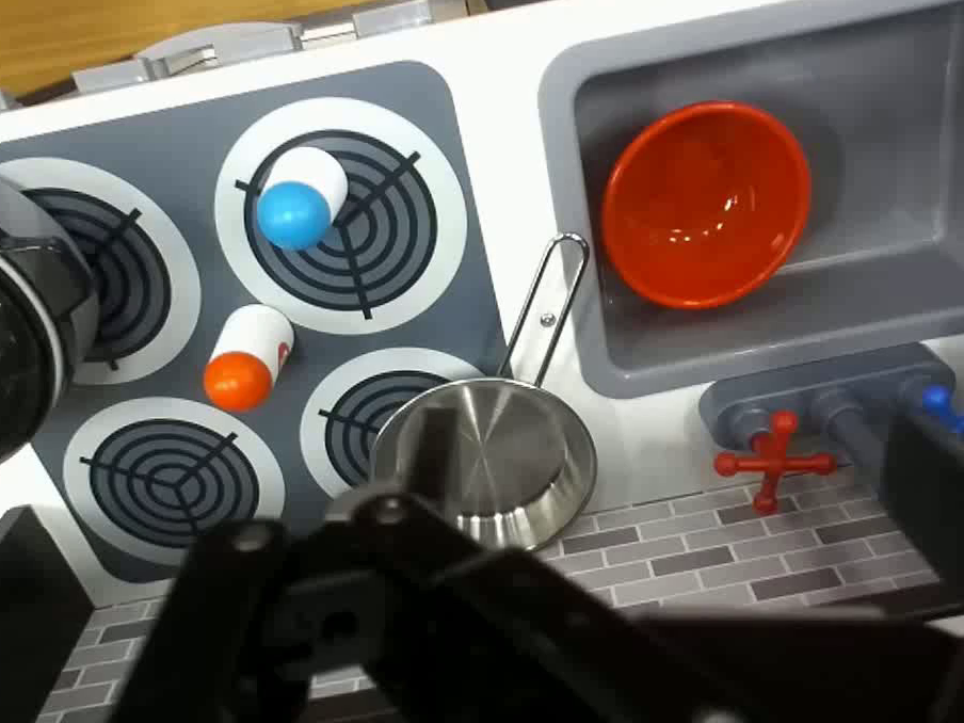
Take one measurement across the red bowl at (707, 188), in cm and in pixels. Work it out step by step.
Physical size: about 10.7 cm
Edges: (627, 283), (784, 126)
Apparent size = sqrt((784 - 627)^2 + (283 - 126)^2) = 222 px
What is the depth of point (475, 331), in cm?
40.5
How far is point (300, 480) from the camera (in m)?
0.444
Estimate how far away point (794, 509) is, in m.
0.435
